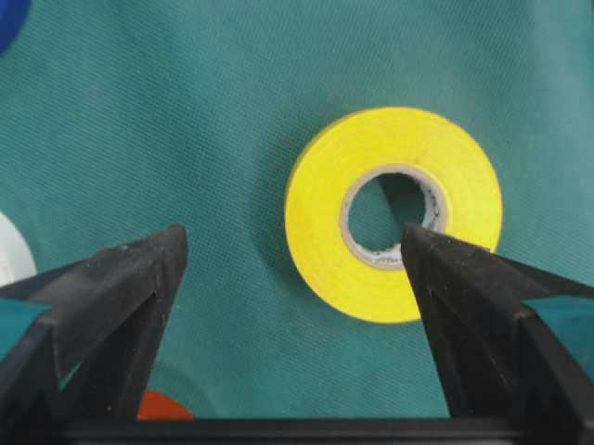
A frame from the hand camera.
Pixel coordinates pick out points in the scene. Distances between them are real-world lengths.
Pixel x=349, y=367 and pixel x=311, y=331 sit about 21 millimetres from each other.
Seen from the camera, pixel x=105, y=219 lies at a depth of 216 millimetres.
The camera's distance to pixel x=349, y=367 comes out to 230 millimetres.
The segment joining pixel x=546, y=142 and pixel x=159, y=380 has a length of 171 millimetres.
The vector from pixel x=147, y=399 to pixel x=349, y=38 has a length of 149 millimetres.
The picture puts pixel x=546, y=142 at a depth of 218 millimetres.
